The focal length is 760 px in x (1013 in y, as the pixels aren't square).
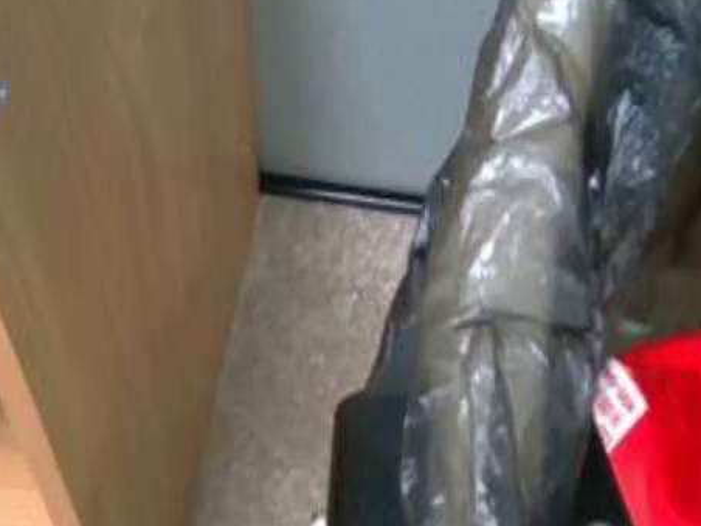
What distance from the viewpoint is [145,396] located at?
38.8 cm

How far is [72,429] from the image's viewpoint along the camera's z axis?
30.4 centimetres

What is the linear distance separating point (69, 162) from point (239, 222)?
27.5 cm

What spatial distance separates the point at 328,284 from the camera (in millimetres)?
581

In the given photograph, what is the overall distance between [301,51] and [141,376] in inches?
9.84

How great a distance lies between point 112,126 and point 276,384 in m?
0.237

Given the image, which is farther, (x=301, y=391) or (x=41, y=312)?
(x=301, y=391)

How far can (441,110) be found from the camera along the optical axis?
574 mm

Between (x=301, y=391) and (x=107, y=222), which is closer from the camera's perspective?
(x=107, y=222)

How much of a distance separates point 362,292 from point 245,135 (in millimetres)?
122

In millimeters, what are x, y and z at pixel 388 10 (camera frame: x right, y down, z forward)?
(27, -130, 532)

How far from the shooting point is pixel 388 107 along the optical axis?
1.897ft

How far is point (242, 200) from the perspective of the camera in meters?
0.567

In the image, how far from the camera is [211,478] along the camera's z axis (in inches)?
19.37

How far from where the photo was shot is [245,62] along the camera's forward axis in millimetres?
543

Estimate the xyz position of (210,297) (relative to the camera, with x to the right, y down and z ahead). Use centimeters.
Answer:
(-9.0, 1.7, 49.6)

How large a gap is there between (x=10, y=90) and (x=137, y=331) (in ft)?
0.463

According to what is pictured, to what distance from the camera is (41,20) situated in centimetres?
26.2

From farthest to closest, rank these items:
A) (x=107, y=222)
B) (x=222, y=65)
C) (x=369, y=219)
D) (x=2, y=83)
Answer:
(x=369, y=219)
(x=222, y=65)
(x=107, y=222)
(x=2, y=83)

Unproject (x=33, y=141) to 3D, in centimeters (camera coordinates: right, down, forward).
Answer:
(-10.7, -3.0, 26.3)

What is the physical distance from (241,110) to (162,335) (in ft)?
0.569

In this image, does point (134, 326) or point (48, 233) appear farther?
point (134, 326)

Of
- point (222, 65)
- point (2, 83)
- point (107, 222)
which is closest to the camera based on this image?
point (2, 83)
